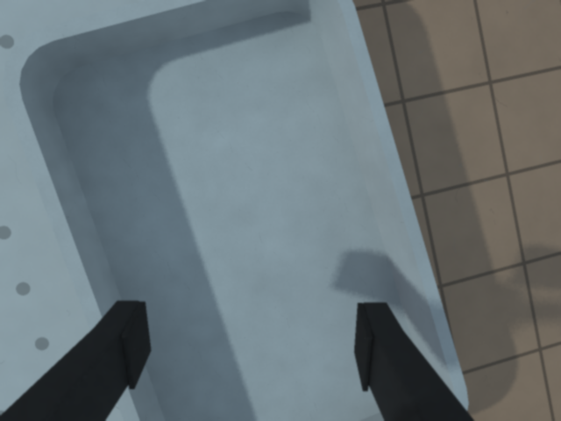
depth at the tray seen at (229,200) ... 25.4 cm.
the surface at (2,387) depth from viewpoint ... 24.3 cm.
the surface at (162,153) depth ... 24.7 cm.
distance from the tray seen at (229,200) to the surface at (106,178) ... 6.7 cm.
